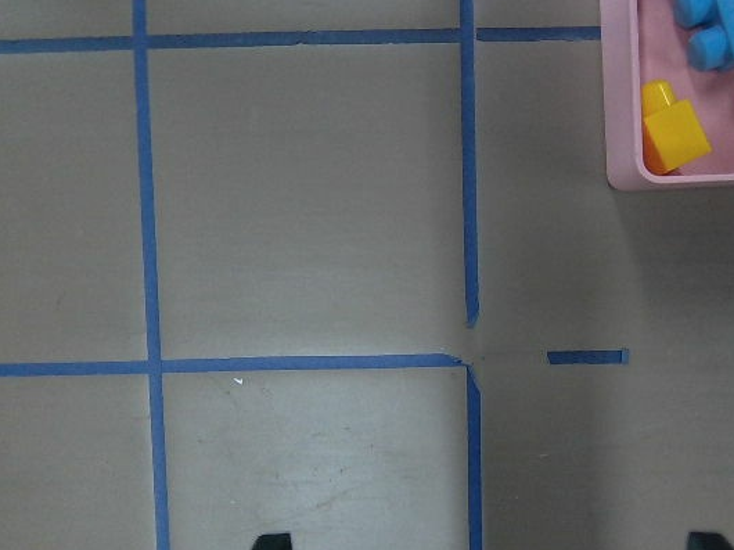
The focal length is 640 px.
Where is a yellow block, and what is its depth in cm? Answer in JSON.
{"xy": [676, 140], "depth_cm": 41.2}
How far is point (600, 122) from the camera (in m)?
0.475
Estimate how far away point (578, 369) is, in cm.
48.5
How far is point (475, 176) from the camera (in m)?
0.477
